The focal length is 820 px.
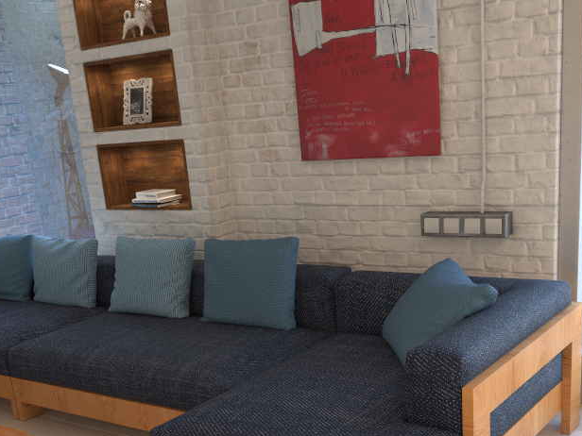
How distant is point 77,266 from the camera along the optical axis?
4.57 m

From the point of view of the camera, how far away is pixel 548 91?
3517 millimetres

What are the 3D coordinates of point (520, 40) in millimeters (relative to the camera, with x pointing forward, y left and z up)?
(3556, -919, 696)

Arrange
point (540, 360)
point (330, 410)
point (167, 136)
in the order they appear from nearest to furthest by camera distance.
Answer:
point (330, 410)
point (540, 360)
point (167, 136)

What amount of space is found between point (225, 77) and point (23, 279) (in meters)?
1.70

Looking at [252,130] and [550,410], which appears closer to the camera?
[550,410]

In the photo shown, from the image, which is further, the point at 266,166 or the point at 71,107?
the point at 71,107

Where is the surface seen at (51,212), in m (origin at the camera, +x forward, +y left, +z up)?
(5.66, 1.63, 0.03)

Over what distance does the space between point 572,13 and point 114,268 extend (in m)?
2.59

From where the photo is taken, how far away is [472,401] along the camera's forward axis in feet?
8.21

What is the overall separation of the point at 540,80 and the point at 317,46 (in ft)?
3.49

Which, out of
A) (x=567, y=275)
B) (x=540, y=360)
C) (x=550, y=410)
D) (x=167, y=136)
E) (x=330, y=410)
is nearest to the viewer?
(x=330, y=410)

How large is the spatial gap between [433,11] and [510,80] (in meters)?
0.44

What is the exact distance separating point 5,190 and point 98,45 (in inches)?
67.0

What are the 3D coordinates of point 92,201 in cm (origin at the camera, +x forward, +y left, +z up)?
(498, 119, 9)

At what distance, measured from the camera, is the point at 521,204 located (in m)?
3.65

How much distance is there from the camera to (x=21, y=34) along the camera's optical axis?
18.0ft

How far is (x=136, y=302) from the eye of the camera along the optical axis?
13.8 feet

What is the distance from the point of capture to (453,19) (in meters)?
3.71

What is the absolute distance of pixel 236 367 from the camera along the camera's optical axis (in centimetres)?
331

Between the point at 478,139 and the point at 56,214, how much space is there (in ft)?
10.1

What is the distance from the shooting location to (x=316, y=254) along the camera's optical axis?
4318mm

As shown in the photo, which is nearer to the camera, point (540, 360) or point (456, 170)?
point (540, 360)
